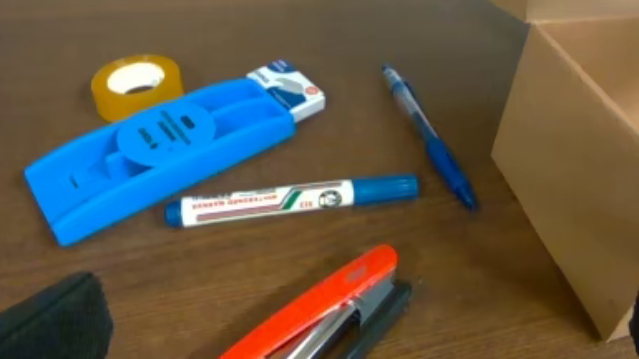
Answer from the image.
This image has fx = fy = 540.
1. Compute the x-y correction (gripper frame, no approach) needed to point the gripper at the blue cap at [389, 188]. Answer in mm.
right: 7 millimeters, then down: 107 millimeters
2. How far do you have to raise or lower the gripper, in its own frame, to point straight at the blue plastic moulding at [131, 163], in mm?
down: 84 millimeters
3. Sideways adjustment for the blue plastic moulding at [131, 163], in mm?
left: 133 millimeters
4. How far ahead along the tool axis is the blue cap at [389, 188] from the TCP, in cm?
18.8 centimeters
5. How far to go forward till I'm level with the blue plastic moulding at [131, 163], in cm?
17.8 centimeters
